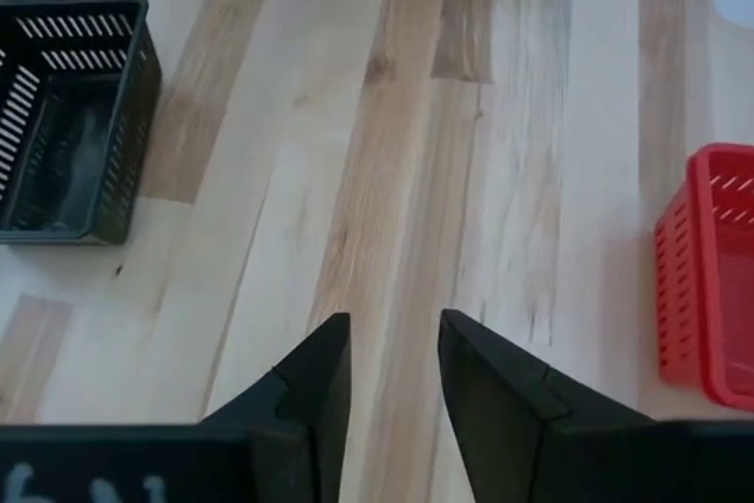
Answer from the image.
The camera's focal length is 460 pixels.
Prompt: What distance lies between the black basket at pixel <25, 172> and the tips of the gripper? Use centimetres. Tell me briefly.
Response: I estimate 30.7 centimetres.

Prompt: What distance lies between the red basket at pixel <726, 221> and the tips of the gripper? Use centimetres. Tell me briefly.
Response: I estimate 23.7 centimetres.

